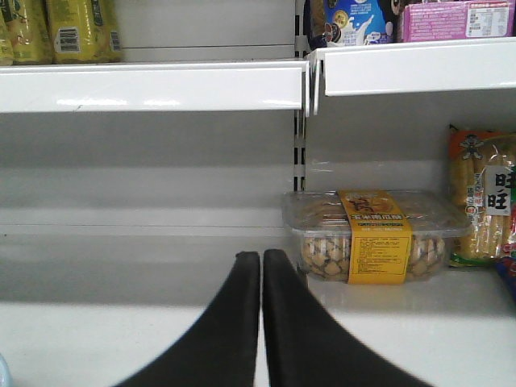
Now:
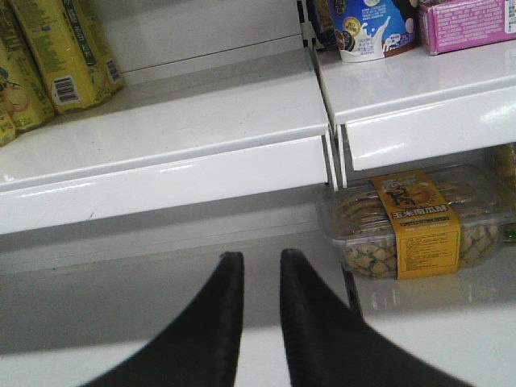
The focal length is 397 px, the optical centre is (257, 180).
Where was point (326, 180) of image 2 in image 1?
[299, 106]
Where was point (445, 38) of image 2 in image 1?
[416, 33]
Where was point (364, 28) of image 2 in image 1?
[351, 22]
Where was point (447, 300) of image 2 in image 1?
[390, 304]
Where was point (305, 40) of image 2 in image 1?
[296, 51]
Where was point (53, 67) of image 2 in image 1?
[62, 16]
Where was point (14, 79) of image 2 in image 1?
[24, 13]
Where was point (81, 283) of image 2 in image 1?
[30, 251]
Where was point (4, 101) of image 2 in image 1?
[10, 30]
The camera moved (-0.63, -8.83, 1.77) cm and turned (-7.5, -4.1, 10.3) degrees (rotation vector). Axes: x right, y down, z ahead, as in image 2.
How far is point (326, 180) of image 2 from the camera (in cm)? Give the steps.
Same point in image 1: (299, 106)
Lens distortion: small
Corrected for the turn = (299, 106) rotated by (7.5, 4.1, -10.3) degrees = (310, 41)
Shift in y = 41 − 180 = -139 px
Pixels from centre = 41 − 180 = -139 px
Depth = (focal length × move down − pixels from centre × move ahead) / shift = (397 × (-8.83) − (-139) × 1.77) / (-139) = (-3505.51 − (-246.03)) / (-139) = -3259.48 / (-139) = 23.4 cm
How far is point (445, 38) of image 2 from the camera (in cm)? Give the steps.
Same point in image 1: (416, 33)
Lens distortion: small
Corrected for the turn = (416, 33) rotated by (7.5, 4.1, -10.3) degrees = (425, -67)
Shift in y = -67 − 38 = -105 px
Pixels from centre = -67 − 180 = -247 px
Depth = (focal length × move down − pixels from centre × move ahead) / shift = (397 × (-8.83) − (-247) × 1.77) / (-105) = (-3505.51 − (-437.19)) / (-105) = -3068.32 / (-105) = 29.2 cm
